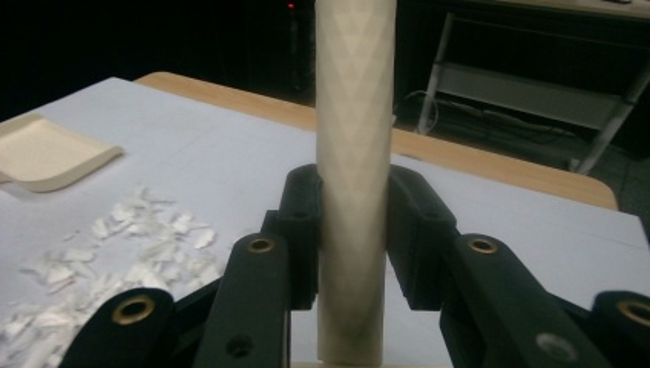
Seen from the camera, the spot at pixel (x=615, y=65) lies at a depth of 125 cm.
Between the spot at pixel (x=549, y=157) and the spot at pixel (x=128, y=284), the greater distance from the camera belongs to the spot at pixel (x=549, y=157).
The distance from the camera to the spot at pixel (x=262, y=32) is 157 cm.
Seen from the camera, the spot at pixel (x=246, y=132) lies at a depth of 47 cm.
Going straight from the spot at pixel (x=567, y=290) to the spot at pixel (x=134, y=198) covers 43 cm.
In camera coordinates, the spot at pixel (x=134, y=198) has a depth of 36 cm.
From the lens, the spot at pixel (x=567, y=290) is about 29 cm away.
